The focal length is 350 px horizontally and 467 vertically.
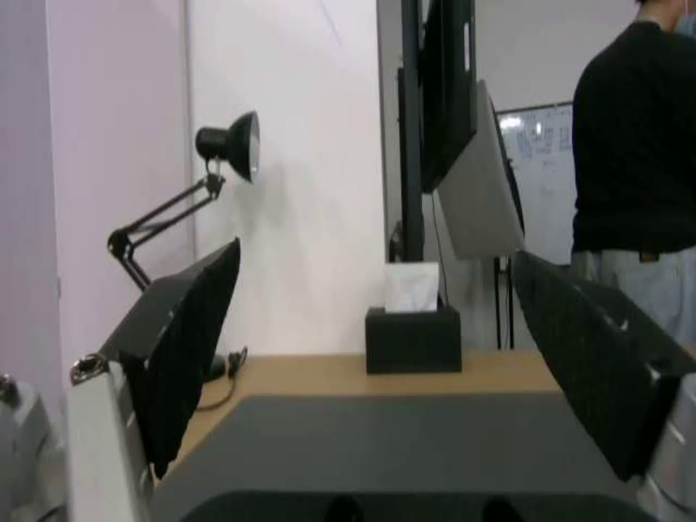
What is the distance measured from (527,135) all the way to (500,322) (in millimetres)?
1113

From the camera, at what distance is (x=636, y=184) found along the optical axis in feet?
3.841

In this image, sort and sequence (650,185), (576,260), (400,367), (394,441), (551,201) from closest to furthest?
(394,441) < (400,367) < (650,185) < (576,260) < (551,201)

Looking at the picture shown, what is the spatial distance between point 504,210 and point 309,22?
129.5 centimetres

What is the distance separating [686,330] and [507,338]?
5.726 feet

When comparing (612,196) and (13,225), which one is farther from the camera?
(612,196)

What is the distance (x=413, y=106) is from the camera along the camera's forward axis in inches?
39.54

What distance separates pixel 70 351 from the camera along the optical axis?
1.000 m

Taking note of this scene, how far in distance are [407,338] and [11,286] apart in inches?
38.31

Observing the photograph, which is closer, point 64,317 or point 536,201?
point 64,317

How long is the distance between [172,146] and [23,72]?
1.315 feet

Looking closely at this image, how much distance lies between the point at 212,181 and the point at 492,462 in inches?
26.80

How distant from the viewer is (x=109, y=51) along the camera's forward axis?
967 mm

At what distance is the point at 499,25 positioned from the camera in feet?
9.342

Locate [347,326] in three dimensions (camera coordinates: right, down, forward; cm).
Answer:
(0.1, 12.4, 91.9)

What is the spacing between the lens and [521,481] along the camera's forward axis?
377mm

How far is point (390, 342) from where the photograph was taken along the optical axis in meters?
0.735

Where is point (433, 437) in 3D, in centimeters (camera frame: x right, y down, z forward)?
(11.7, 17.8, 47.7)

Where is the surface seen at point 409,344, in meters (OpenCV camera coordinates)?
(0.129, 0.126, 0.730)

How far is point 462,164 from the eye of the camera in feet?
6.286

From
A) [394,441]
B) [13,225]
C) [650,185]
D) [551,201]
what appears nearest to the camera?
[394,441]

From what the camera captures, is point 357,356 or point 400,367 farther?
point 357,356

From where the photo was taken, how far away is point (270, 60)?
94.4cm
